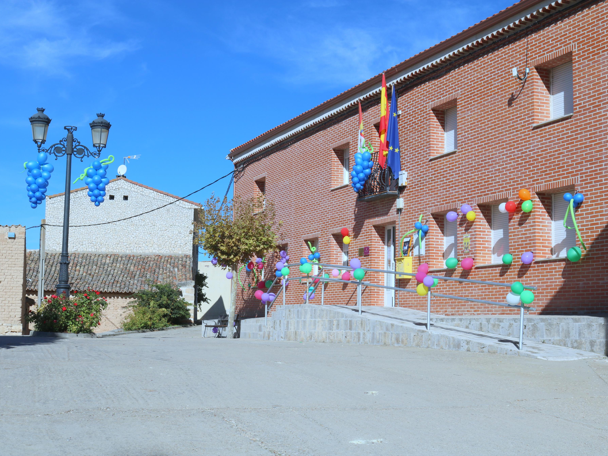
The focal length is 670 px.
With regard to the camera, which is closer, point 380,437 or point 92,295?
point 380,437

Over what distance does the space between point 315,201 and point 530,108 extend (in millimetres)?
8712

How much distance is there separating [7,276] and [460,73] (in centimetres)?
1879

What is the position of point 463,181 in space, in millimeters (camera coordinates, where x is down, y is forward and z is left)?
(-1069, 15533, -3677)

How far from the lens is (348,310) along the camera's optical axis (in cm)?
1537

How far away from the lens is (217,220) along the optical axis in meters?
20.8

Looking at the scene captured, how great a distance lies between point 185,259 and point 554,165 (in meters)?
26.4

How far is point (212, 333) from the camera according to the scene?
22.5 meters

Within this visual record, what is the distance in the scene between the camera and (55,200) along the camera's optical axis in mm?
38436

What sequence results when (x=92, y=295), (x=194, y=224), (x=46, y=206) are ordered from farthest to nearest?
(x=46, y=206) > (x=194, y=224) > (x=92, y=295)

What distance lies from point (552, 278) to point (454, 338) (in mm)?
3140

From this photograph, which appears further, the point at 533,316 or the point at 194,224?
the point at 194,224

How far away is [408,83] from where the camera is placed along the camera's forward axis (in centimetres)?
1774

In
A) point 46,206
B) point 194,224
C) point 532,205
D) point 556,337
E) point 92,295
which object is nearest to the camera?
point 556,337

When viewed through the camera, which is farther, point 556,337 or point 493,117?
point 493,117

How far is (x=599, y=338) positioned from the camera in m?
10.4

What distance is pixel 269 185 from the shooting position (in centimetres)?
2420

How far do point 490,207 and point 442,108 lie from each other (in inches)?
120

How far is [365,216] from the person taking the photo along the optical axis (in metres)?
18.9

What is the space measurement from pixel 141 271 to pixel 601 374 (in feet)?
94.9

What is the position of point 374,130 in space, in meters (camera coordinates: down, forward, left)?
(-2.75, 19.00, -1.99)

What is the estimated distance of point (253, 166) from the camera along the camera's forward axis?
25.5 m

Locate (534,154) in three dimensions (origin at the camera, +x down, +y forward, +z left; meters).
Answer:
(-1.50, 13.81, -4.71)
